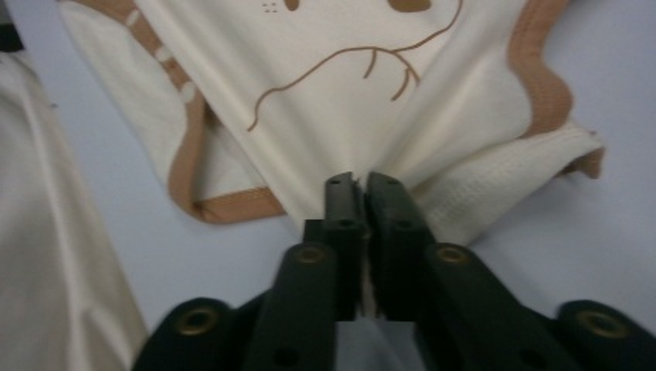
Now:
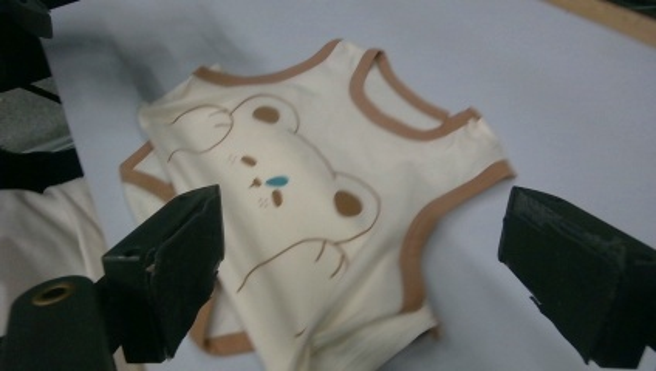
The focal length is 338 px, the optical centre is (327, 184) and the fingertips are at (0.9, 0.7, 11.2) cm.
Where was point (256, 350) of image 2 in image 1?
[281, 210]
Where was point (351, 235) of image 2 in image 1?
[420, 39]
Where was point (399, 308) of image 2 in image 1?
[526, 127]
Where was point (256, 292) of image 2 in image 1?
[276, 129]
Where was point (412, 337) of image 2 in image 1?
[559, 166]
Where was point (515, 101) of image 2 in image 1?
out of view
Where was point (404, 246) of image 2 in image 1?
[514, 42]
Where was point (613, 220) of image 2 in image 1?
out of view
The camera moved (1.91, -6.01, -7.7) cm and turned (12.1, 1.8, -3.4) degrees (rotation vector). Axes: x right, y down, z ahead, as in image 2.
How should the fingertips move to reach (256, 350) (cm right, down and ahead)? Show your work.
In image 1: (281, 210)
Lens distortion: small
Corrected for the turn = (281, 210) rotated by (-12.1, -1.8, 3.4) degrees = (264, 281)
Disparity in y = 281 − 350 = -69 px
Pixels from centre = 281 − 184 = 97 px
Depth = (focal length × move down − pixels from centre × move ahead) ÷ disparity = (338 × (-6.01) − 97 × (-7.7)) ÷ (-69) = (-2031.38 − (-746.9)) ÷ (-69) = -1284.48 ÷ (-69) = 18.6 cm
Right of the camera = (x − centre x) × depth ÷ focal length = (256 − 327) × 18.6 ÷ 338 = -3.9 cm
Down from the camera = (y − centre y) × depth ÷ focal length = (350 − 184) × 18.6 ÷ 338 = 9.1 cm
Offset = (right, down, depth) − fingertips = (-3.9, 9.1, 18.6) − (0.9, 0.7, 11.2) = (-4.8, 8.4, 7.4) cm
Between the fingers? no
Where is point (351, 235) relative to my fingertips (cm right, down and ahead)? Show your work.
In image 1: (420, 39)
Lens distortion: small
Corrected for the turn = (420, 39) rotated by (-12.1, -1.8, 3.4) degrees = (409, 123)
Disparity in y = 123 − 235 = -112 px
Pixels from centre = 123 − 184 = -61 px
Depth = (focal length × move down − pixels from centre × move ahead) ÷ disparity = (338 × (-6.01) − (-61) × (-7.7)) ÷ (-112) = (-2031.38 − 469.7) ÷ (-112) = -2501.08 ÷ (-112) = 22.3 cm
Right of the camera = (x − centre x) × depth ÷ focal length = (351 − 327) × 22.3 ÷ 338 = 1.6 cm
Down from the camera = (y − centre y) × depth ÷ focal length = (235 − 184) × 22.3 ÷ 338 = 3.4 cm
Offset = (right, down, depth) − fingertips = (1.6, 3.4, 22.3) − (0.9, 0.7, 11.2) = (0.7, 2.7, 11.1) cm
Between the fingers? no
